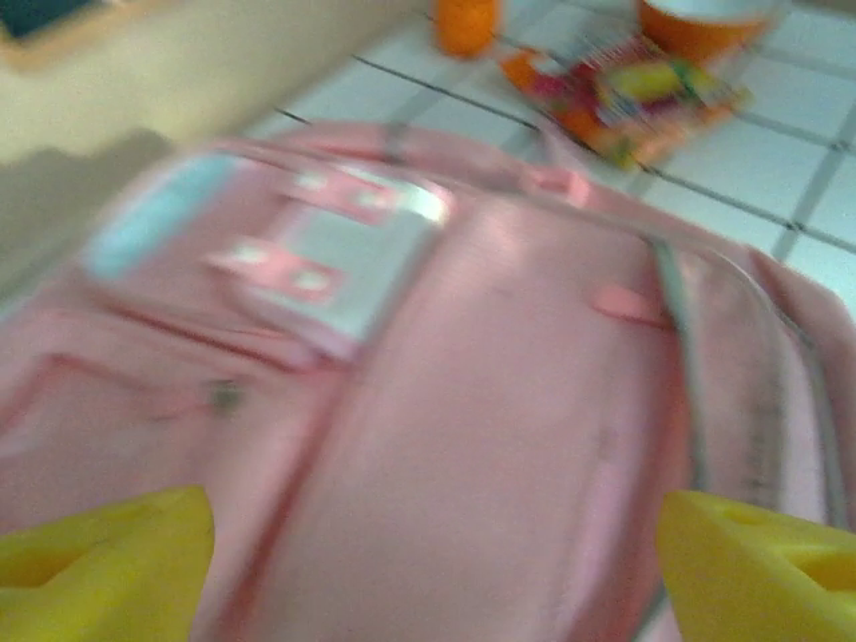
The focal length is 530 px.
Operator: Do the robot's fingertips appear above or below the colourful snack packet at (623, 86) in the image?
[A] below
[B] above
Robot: [A]
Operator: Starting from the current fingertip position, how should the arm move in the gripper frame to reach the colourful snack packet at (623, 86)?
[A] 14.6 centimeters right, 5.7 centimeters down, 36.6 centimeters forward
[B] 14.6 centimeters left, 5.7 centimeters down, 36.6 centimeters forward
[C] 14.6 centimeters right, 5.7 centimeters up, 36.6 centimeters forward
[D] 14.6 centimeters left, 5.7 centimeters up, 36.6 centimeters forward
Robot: [C]
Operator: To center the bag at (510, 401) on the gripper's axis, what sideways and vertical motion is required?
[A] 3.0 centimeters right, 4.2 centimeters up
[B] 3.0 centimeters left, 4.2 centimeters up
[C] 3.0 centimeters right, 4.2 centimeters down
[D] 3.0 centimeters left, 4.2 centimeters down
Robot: [C]
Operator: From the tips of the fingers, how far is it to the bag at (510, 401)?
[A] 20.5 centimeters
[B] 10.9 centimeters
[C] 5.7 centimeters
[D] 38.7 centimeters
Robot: [B]
